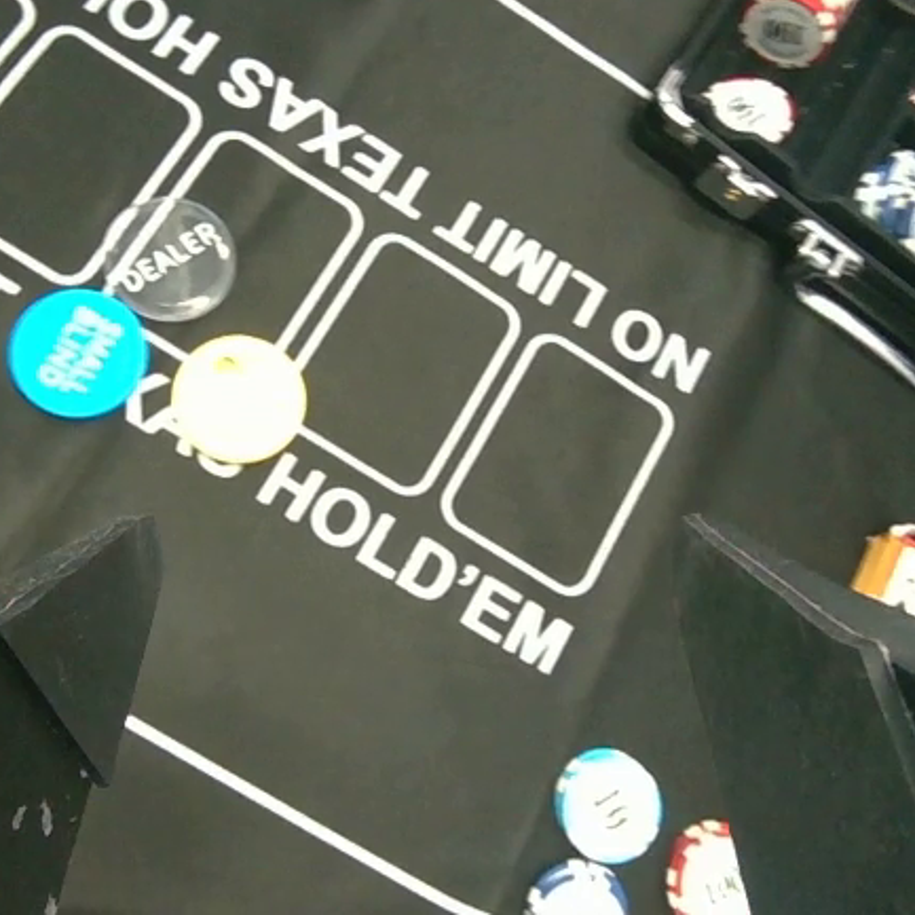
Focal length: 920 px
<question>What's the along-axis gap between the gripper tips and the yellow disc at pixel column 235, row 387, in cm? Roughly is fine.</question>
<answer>16cm.</answer>
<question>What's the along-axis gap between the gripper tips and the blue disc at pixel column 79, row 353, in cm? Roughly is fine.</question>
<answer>16cm.</answer>
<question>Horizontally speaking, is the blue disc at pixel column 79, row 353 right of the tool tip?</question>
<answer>No.</answer>
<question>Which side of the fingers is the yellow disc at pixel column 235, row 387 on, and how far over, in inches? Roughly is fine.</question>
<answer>3in to the left.</answer>
